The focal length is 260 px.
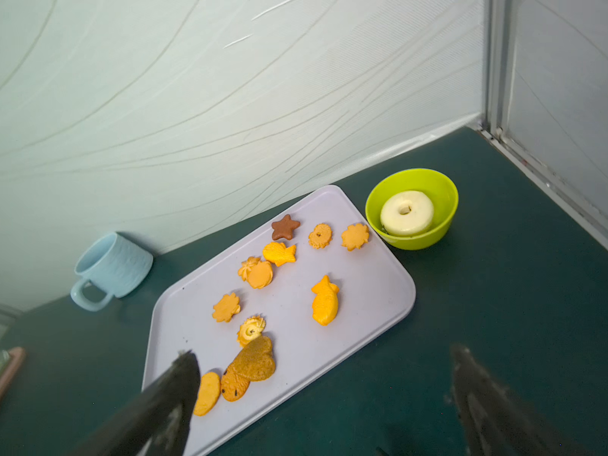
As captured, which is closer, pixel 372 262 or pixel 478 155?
pixel 372 262

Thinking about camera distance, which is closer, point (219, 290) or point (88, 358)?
point (219, 290)

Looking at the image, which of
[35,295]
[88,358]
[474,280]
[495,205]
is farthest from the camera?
[35,295]

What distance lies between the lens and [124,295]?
0.566 meters

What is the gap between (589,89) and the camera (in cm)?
27.2

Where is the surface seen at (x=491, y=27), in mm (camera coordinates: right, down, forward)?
(279, -278, 351)

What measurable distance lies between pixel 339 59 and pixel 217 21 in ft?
0.578

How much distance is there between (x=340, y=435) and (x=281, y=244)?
0.258 metres

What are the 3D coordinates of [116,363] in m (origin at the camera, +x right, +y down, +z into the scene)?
(-0.303, 0.205, 0.449)

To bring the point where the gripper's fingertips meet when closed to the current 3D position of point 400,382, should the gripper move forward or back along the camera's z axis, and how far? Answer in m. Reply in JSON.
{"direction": "forward", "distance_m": 0.158}

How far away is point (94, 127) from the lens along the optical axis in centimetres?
45.5

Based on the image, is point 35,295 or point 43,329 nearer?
point 43,329

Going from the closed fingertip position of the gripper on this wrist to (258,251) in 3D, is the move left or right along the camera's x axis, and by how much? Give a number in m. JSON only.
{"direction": "left", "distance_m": 0.088}

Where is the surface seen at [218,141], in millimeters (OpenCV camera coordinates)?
(-152, -147, 474)

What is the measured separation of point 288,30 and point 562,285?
44.2 centimetres

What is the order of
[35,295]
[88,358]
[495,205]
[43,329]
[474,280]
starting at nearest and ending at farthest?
[474,280] → [495,205] → [88,358] → [43,329] → [35,295]

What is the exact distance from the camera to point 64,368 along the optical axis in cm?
49.8

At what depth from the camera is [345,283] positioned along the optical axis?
35.1 centimetres

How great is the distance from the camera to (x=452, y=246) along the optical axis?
1.041 ft

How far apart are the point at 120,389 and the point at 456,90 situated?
2.269 ft

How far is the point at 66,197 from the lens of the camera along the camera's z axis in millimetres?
555

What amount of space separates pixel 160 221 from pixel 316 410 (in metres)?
0.494

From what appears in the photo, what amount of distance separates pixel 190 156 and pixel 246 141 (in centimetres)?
11.1

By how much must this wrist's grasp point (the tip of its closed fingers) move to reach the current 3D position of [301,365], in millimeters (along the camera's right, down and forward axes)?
(-10, 104, 214)

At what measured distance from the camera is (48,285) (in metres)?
0.736

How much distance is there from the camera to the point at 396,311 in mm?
297

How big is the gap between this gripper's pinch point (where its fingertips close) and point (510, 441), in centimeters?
5.5
